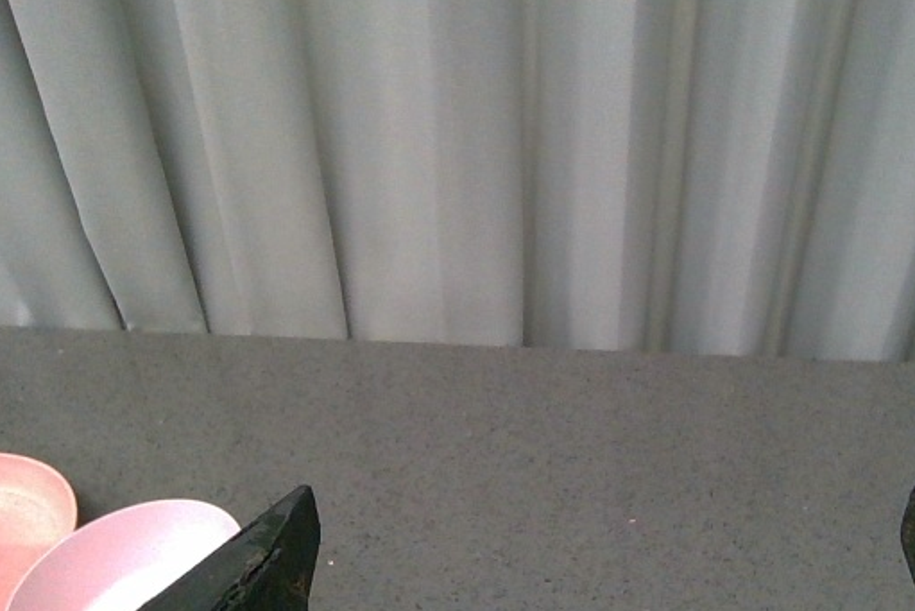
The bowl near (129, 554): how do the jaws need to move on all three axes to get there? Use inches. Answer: Left: 10.2 inches / down: 10.2 inches / forward: 9.2 inches
